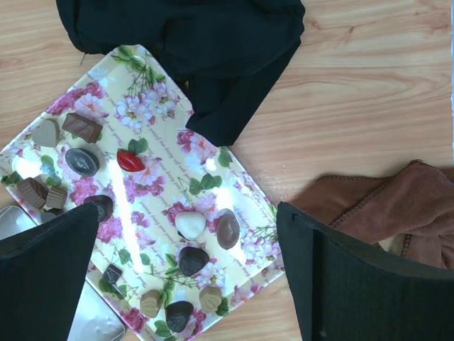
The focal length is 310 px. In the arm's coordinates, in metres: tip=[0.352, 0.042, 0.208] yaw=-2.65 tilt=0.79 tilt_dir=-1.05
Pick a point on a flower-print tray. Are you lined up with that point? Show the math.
Flower-print tray: at (213, 185)
Spot straight below the gripper: (199, 172)
Gap right in the picture ~ 0.014 m
Gap up in the picture ~ -0.013 m
Picture right, in the arm's axes = (cos(yaw), sin(yaw)) = (cos(-2.65), sin(-2.65)) = (-0.882, -0.472)
Picture up, in the arm's axes = (-sin(yaw), cos(yaw)) = (0.472, -0.882)
Move = gap right * picture right + gap up * picture up = 0.014 * (-0.882, -0.472) + (-0.013) * (0.472, -0.882) = (-0.018, 0.005) m
Target = tip + move = (0.352, 0.042) + (-0.018, 0.005) = (0.334, 0.047) m
Distance to move = sqrt((-0.018)**2 + 0.005**2) = 0.019 m
Lined up (within 0.02 m)? 0.019 < 0.02, so yes
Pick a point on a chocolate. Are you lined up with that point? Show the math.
Chocolate: at (192, 261)
Spot straight below the gripper: (199, 172)
Gap right in the picture ~ -0.008 m
Gap up in the picture ~ -0.095 m
Picture right, in the arm's axes = (cos(yaw), sin(yaw)) = (cos(-2.65), sin(-2.65)) = (-0.882, -0.472)
Picture up, in the arm's axes = (-sin(yaw), cos(yaw)) = (0.472, -0.882)
Move = gap right * picture right + gap up * picture up = -0.008 * (-0.882, -0.472) + (-0.095) * (0.472, -0.882) = (-0.038, 0.088) m
Target = tip + move = (0.352, 0.042) + (-0.038, 0.088) = (0.314, 0.130) m
Distance to move = sqrt((-0.038)**2 + 0.088**2) = 0.096 m
Lined up (within 0.02 m)? 0.096 >= 0.02, so no
